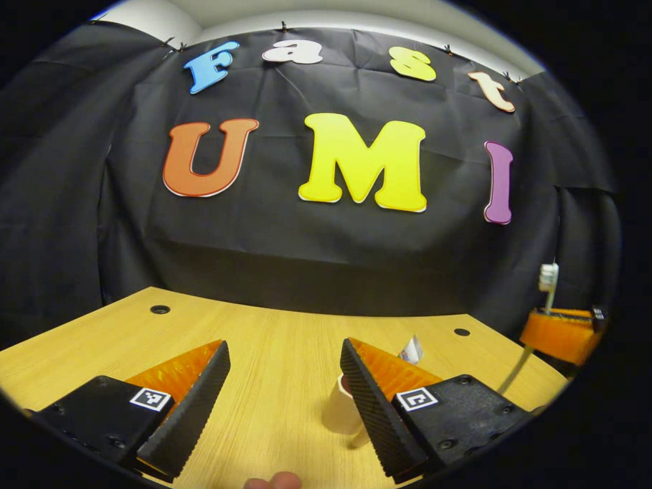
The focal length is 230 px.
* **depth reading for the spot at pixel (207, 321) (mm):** 547
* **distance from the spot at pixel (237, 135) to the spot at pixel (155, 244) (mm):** 547
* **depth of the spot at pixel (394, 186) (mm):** 742
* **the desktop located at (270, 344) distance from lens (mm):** 498
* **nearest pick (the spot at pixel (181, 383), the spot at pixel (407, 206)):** spot at pixel (181, 383)
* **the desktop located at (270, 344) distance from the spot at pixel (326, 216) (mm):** 462
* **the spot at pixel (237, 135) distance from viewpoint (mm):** 694
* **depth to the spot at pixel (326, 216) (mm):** 729
